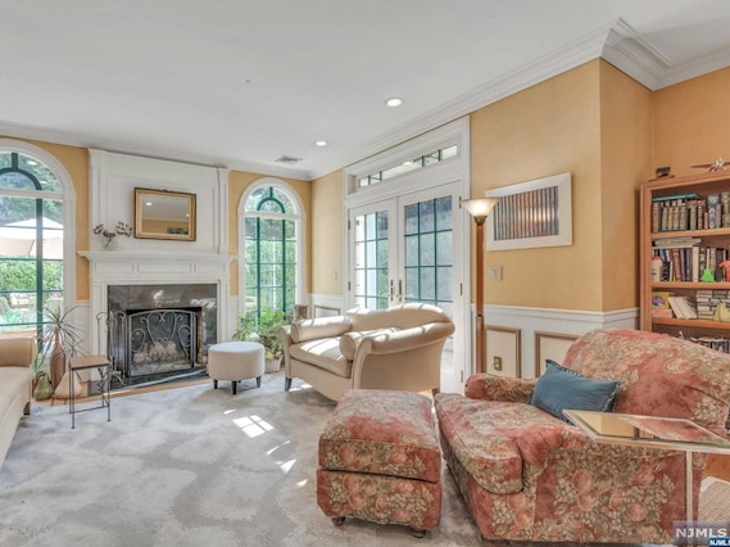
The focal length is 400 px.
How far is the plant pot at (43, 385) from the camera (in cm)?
380.5
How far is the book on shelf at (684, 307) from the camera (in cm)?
278.1
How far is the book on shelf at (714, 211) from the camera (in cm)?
265.4
